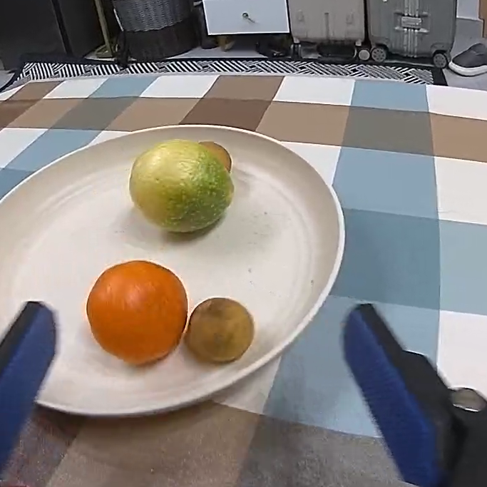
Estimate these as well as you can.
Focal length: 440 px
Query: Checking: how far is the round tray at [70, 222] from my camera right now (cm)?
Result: 26.2 centimetres
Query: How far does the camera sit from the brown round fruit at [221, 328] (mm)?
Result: 160 millimetres
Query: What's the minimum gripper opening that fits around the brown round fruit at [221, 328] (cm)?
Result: 2.6 centimetres
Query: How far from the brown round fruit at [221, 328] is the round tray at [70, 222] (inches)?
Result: 5.5 inches
